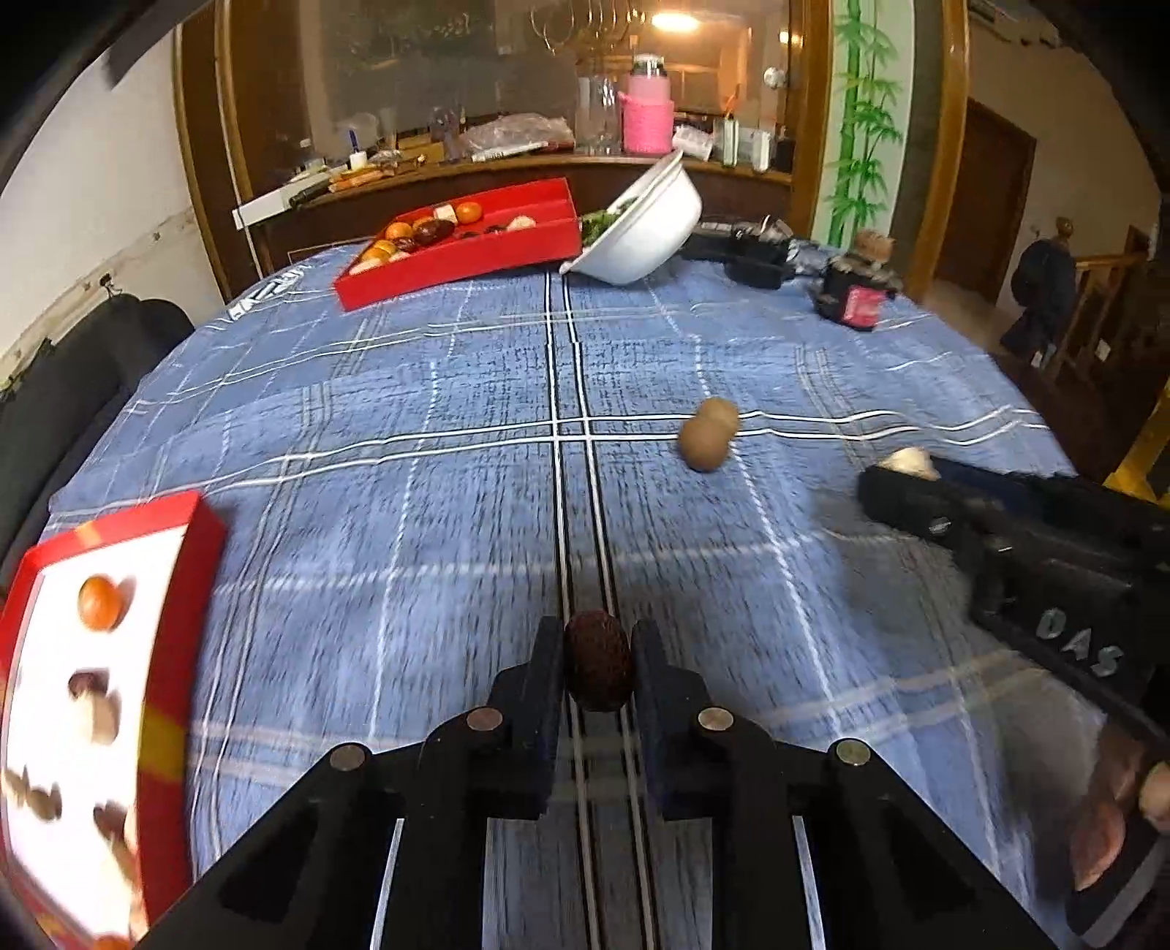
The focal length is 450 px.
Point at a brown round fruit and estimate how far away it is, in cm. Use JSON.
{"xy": [599, 661], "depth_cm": 10.3}
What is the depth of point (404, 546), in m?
0.178
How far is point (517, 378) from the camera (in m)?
0.250
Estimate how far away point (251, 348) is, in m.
0.323
